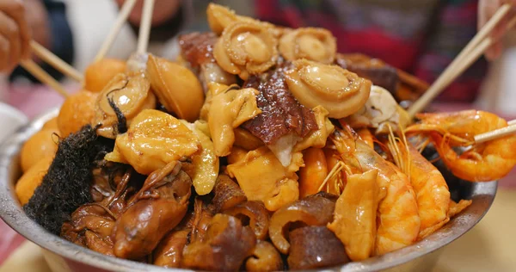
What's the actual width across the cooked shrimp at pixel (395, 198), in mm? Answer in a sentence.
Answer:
The estimated width of the cooked shrimp at pixel (395, 198) is 28 millimeters.
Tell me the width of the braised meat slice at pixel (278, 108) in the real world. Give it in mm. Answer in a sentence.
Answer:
The breadth of the braised meat slice at pixel (278, 108) is about 45 millimeters.
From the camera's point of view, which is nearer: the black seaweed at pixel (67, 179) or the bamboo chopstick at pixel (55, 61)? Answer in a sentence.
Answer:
For the black seaweed at pixel (67, 179) versus the bamboo chopstick at pixel (55, 61), closer to the camera is the black seaweed.
